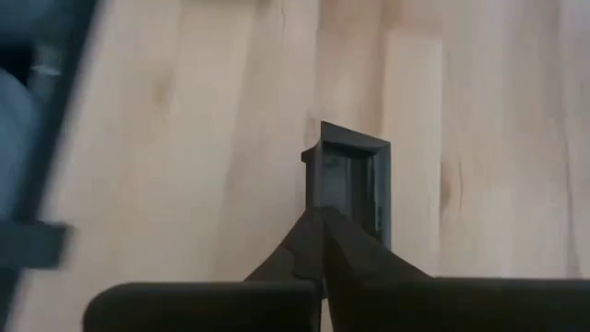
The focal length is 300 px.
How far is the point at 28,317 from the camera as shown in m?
0.167

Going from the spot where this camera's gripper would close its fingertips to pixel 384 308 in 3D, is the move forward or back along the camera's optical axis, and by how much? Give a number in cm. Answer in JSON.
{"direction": "back", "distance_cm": 5.9}

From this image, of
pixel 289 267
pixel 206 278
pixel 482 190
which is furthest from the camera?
pixel 482 190

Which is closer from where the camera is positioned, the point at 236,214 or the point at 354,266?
the point at 354,266

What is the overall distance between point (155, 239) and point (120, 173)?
0.047 meters

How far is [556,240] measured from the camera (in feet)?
0.634

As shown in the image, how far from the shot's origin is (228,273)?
0.582 feet

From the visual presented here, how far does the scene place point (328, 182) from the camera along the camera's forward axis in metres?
0.134

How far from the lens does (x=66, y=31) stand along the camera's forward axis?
19.9 centimetres

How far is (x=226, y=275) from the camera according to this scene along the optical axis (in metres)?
0.177

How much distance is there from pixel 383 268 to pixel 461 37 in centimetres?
22.1

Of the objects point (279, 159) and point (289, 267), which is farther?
point (279, 159)

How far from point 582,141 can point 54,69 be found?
0.362 metres

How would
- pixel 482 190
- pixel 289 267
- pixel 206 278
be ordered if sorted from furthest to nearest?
pixel 482 190
pixel 206 278
pixel 289 267

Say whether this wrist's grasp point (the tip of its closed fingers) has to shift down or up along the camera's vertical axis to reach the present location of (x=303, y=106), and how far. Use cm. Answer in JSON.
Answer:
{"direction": "up", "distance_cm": 6.0}

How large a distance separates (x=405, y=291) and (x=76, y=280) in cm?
19.7

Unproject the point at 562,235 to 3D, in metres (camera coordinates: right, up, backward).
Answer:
(0.177, -0.044, -0.194)

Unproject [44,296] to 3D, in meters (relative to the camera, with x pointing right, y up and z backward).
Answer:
(-0.142, -0.073, -0.169)

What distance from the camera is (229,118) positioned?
0.642 ft

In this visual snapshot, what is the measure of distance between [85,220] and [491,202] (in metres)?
0.257

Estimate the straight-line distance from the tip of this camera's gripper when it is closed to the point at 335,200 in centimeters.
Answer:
2.7

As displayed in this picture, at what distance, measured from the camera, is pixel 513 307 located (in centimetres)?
3.5

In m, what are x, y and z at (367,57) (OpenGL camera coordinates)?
(0.053, 0.078, -0.210)

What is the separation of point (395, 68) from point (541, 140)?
0.372 feet

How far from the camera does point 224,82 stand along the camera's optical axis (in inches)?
7.88

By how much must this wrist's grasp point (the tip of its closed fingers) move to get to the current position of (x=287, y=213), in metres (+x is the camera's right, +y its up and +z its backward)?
(-0.014, -0.009, -0.077)

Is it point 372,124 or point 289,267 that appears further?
point 372,124
